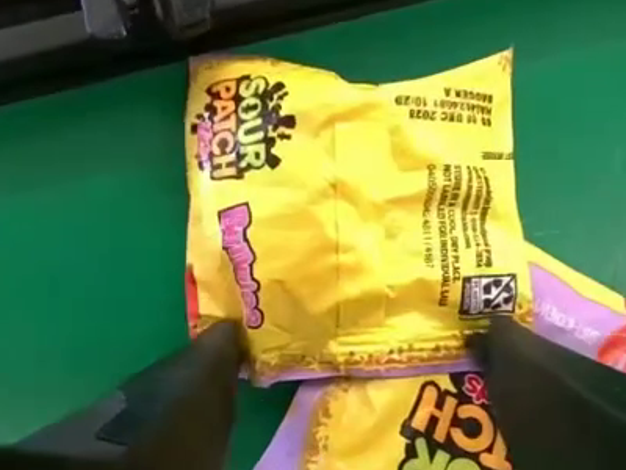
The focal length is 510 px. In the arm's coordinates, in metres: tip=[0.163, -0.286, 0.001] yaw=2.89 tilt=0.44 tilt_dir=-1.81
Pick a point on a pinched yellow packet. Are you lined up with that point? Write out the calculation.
Pinched yellow packet: pixel (357, 227)
Spot straight below the gripper: (368, 340)
Gap right in the image ~ -0.003 m
Gap up in the image ~ 0.023 m
Image right, in the arm's axes = (cos(yaw), sin(yaw)) = (cos(2.89), sin(2.89)) = (-0.969, 0.249)
Image up, in the arm's axes = (-sin(yaw), cos(yaw)) = (-0.249, -0.969)
Move = gap right * image right + gap up * image up = -0.003 * (-0.969, 0.249) + 0.023 * (-0.249, -0.969) = (-0.003, -0.023) m
New position = tip + move = (0.163, -0.286) + (-0.003, -0.023) = (0.160, -0.309) m
Distance to move = sqrt((-0.003)**2 + (-0.023)**2) = 0.023 m
Lined up (within 0.02 m)? 0.023 >= 0.02, so no
